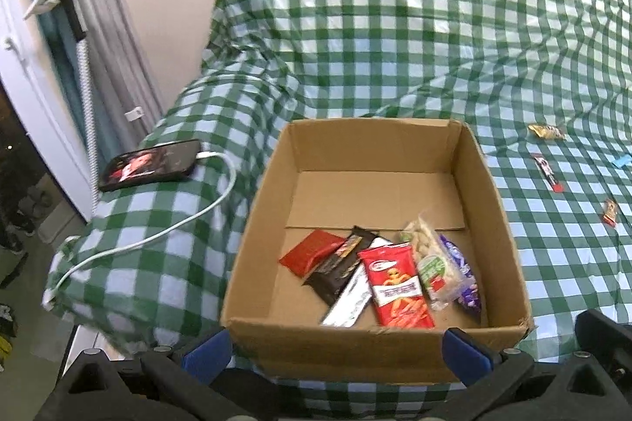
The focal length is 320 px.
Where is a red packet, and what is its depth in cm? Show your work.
Position in the image: (390, 268)
Endpoints: (373, 296), (419, 282)
Apparent span = sqrt((419 - 373)^2 + (296 - 282)^2) = 48 px
Actual span: about 5.7 cm
Depth = focal length * actual span / apparent span = 320 * 5.7 / 48 = 38.0 cm
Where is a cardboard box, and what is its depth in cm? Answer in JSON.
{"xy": [373, 173], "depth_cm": 52.7}
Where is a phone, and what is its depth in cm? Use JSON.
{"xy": [168, 162], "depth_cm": 37.2}
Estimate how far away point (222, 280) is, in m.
0.394
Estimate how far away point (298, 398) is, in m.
0.370
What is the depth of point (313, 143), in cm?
49.6
